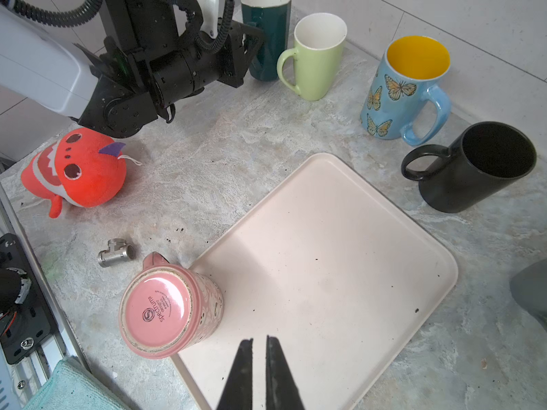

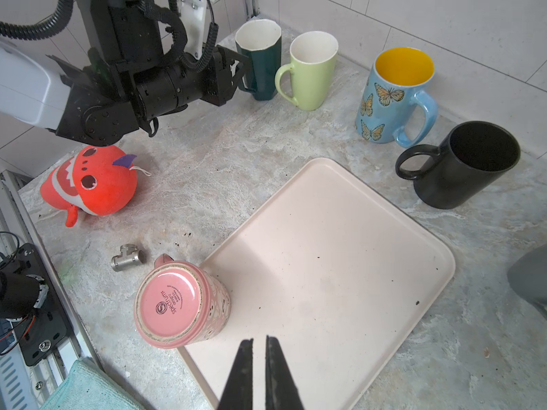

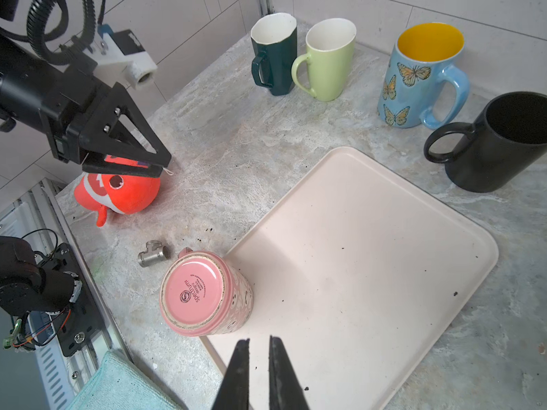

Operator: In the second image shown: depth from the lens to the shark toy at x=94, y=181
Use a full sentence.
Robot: Along the camera's viewing axis, the shark toy at x=94, y=181 is 35.3cm out.
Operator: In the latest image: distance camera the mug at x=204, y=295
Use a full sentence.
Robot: The camera sees the mug at x=204, y=295 at a depth of 23.8cm.
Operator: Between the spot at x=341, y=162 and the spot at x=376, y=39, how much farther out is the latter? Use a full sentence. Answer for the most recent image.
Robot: The spot at x=376, y=39 is more remote from the camera than the spot at x=341, y=162 by 13.4cm.
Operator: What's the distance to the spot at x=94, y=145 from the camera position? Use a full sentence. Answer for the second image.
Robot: The z-distance from the camera to the spot at x=94, y=145 is 26.3cm.
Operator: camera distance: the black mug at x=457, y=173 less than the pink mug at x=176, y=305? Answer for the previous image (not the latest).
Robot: No.
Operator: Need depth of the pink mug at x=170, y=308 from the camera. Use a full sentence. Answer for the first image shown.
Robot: The pink mug at x=170, y=308 appears at a camera distance of 22.0cm.
